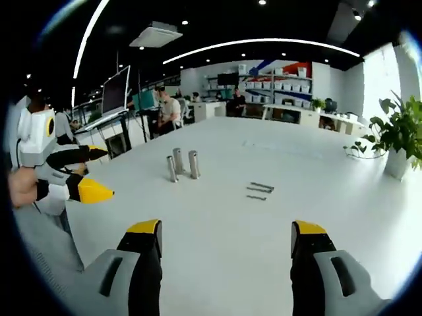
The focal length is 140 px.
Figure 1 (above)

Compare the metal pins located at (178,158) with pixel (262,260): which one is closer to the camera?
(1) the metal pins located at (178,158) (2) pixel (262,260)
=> 2
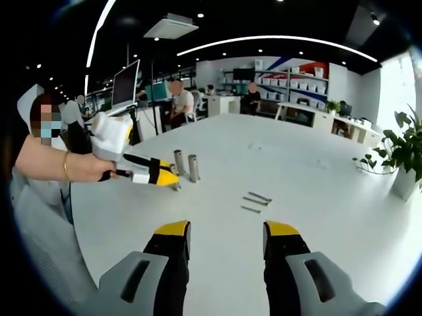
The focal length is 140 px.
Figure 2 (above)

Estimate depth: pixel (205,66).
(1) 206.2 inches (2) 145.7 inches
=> 1
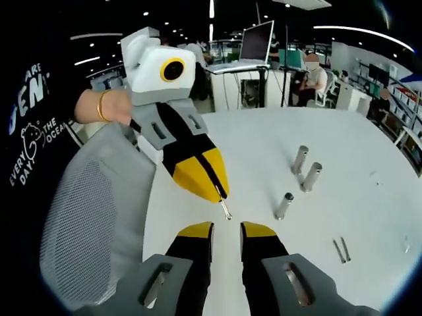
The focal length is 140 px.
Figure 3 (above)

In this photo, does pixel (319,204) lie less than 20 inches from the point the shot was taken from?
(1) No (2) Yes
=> 2
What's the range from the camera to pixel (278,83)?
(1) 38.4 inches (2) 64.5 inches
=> 2
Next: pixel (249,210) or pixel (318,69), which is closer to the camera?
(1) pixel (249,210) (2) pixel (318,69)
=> 1
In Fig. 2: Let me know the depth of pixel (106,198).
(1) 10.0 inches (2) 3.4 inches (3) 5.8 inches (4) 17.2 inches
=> 1
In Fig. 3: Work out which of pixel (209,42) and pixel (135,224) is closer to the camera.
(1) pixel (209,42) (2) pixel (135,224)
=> 2
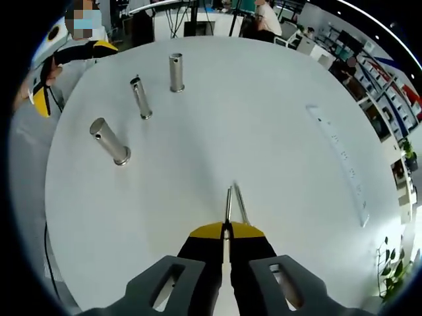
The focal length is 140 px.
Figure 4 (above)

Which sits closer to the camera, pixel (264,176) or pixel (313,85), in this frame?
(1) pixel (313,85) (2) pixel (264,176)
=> 2
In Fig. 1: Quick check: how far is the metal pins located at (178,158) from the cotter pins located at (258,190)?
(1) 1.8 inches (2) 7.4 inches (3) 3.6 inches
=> 2
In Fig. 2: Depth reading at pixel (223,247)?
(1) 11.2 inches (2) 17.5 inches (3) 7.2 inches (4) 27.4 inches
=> 3
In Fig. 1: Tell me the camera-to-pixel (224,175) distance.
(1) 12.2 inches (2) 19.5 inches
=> 1
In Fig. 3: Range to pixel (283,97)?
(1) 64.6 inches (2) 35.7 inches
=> 1
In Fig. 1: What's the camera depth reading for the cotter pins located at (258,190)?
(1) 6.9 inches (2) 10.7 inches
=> 2
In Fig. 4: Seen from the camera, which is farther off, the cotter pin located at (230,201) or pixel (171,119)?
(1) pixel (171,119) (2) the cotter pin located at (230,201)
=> 1
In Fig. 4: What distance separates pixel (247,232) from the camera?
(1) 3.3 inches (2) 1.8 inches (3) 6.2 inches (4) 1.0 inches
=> 1
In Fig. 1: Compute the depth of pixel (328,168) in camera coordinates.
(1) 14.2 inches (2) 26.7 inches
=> 1
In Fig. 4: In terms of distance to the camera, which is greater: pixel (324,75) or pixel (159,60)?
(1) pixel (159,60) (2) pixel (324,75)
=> 2
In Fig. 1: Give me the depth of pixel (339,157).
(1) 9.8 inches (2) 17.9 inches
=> 2
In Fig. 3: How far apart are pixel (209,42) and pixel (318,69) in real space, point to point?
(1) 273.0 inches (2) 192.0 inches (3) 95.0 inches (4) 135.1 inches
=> 4
